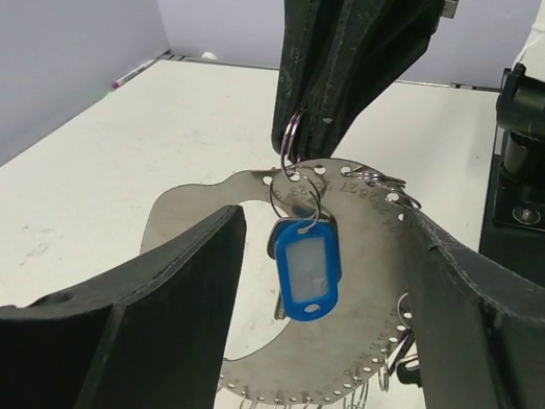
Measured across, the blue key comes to 0.8 inches.
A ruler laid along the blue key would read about 1.4 inches.
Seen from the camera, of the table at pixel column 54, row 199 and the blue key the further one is the table.
